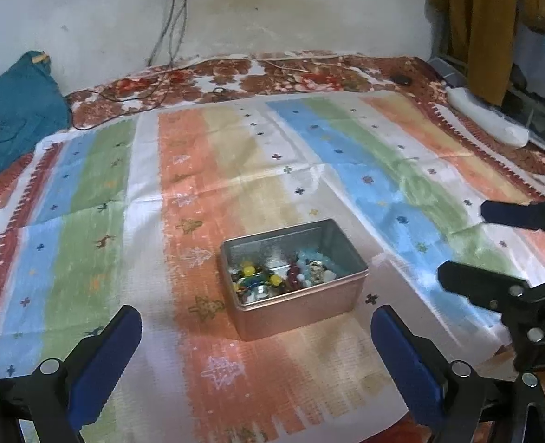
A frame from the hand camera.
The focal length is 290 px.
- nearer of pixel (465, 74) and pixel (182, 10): pixel (182, 10)
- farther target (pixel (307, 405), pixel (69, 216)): pixel (69, 216)
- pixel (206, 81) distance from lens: 35.0 inches
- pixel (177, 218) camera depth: 16.8 inches
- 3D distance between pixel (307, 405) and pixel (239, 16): 46.3 inches
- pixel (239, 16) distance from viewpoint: 34.9 inches
